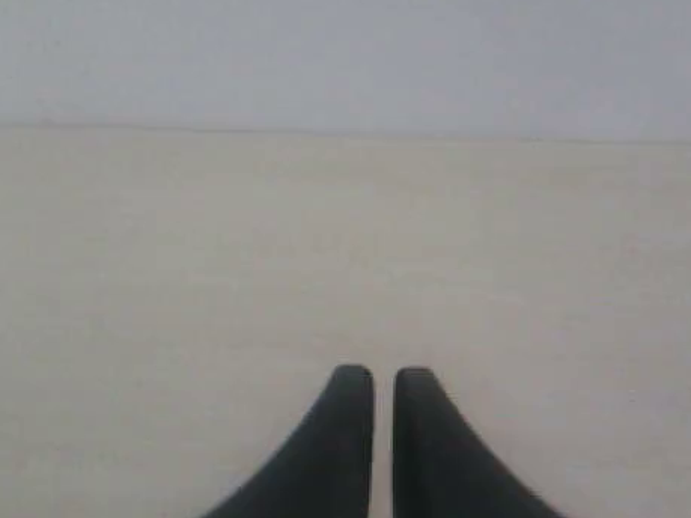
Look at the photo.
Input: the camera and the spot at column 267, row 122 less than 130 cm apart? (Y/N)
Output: Y
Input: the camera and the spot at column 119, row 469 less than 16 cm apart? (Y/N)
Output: N
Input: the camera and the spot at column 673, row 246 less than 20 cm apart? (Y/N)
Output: N
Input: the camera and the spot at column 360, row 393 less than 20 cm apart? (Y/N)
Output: Y
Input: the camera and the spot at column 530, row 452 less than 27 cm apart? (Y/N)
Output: N
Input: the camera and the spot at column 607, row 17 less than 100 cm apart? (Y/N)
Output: Y
